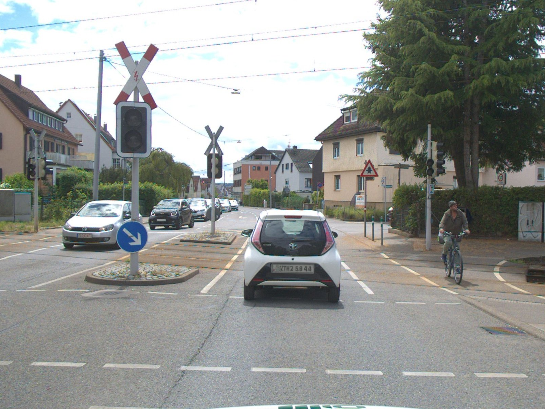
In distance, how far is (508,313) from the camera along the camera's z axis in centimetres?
801

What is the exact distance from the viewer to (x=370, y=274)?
12.9m

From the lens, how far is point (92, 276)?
10.5 m

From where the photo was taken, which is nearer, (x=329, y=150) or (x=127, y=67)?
(x=127, y=67)

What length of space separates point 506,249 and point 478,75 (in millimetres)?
6435

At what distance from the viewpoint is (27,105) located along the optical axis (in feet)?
166

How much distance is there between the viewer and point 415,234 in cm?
2196

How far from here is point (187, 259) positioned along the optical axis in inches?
597

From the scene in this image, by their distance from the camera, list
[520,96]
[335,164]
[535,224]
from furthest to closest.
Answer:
[335,164], [520,96], [535,224]

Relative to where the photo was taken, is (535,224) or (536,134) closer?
(535,224)

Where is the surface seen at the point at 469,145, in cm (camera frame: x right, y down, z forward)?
(772, -219, 2127)

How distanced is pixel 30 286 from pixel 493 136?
20.6 metres

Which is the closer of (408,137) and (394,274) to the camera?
(394,274)

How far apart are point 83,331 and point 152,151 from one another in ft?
233

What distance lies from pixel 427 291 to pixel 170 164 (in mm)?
58333

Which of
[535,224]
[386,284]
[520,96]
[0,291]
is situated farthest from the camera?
[520,96]

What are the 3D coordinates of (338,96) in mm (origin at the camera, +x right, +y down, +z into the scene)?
(2593, -4028, 21444)

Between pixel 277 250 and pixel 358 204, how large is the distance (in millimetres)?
36192

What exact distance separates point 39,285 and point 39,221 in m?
20.2

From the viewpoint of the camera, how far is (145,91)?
34.9 feet

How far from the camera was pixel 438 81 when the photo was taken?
19.0 meters

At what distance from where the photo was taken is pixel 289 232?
8.51m

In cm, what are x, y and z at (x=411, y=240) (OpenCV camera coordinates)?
(535, 131, 2103)
